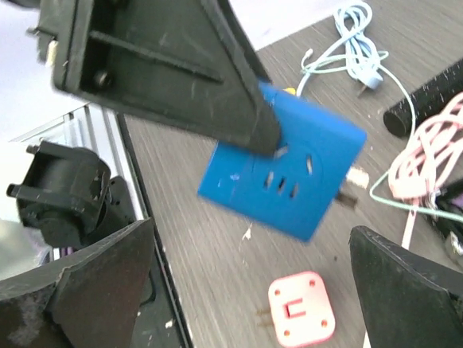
Q1. The pink plug — depth? (in cm)
A1. roughly 32.3 cm

Q2. Let me know the depth of the blue cube adapter. (in cm)
A2. roughly 15.5 cm

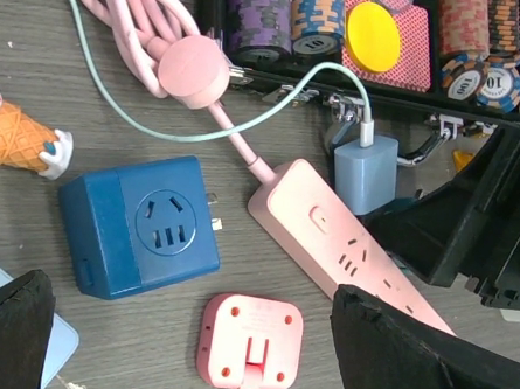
Q3. The pink adapter near (252, 326) — depth? (in cm)
A3. roughly 30.8 cm

Q4. Let me know the depth of the blue cube socket near (136, 209). (in cm)
A4. roughly 23.2 cm

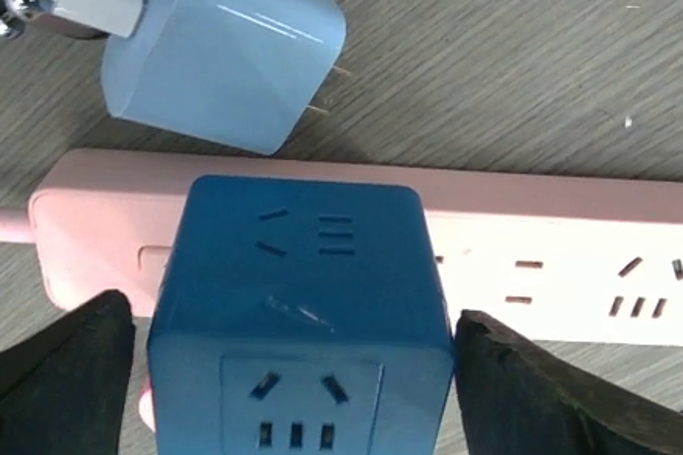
Q5. The pink power strip near (598, 261) — depth? (in cm)
A5. roughly 18.5 cm

Q6. Let me know the depth of the light blue charger plug near (214, 75). (in cm)
A6. roughly 14.9 cm

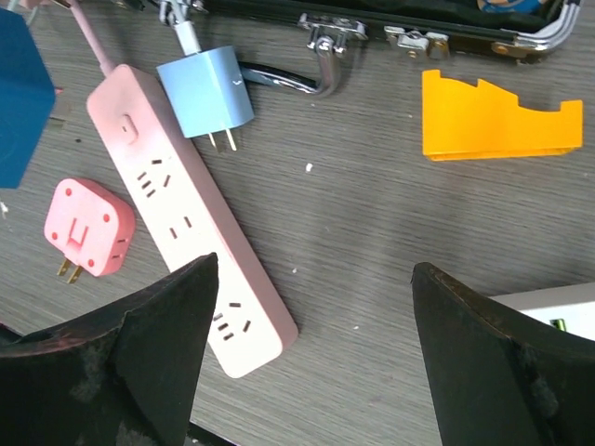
Q7. The orange block — depth? (in cm)
A7. roughly 17.5 cm

Q8. Let me know the depth of the pink plug near (91, 220). (in cm)
A8. roughly 27.9 cm

